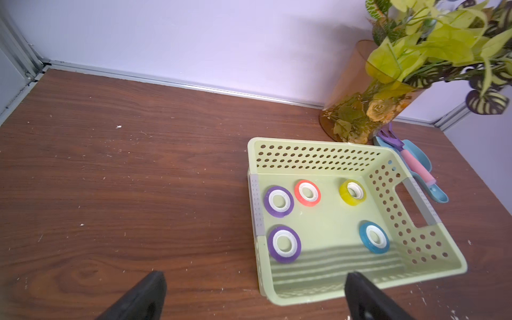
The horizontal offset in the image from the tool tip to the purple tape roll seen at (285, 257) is 4 centimeters to the right.
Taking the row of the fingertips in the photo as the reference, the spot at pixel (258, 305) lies below it.
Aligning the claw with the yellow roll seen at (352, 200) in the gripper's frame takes 19 centimeters to the right and 12 centimeters down.
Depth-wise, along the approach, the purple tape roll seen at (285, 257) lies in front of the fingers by 13 centimeters.
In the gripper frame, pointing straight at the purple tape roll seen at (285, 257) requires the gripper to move down.
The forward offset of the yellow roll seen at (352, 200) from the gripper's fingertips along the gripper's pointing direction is 23 centimeters.
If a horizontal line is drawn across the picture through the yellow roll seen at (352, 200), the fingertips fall below it.
